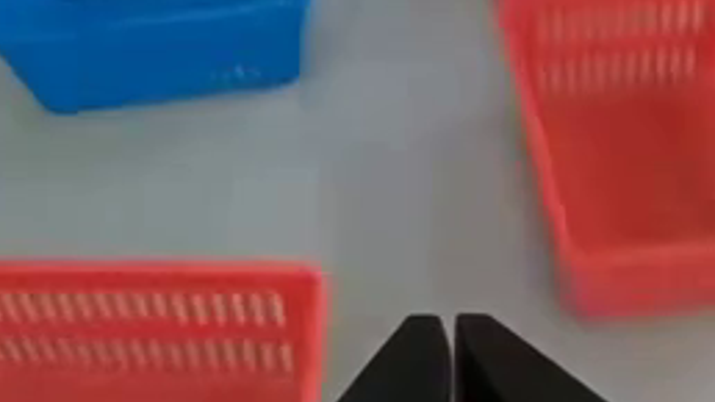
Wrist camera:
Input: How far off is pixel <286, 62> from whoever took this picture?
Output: The camera is 42.6 cm from pixel <286, 62>.
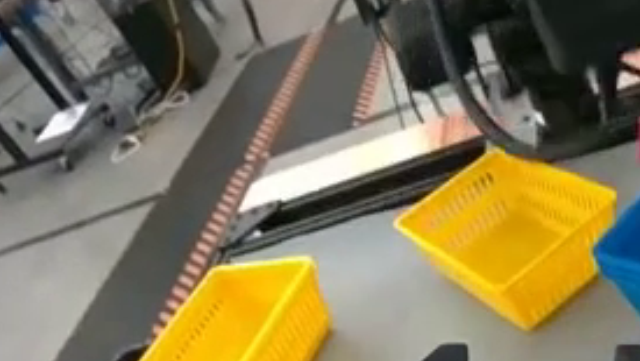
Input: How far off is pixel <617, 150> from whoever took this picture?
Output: The camera is 61.7 cm from pixel <617, 150>.
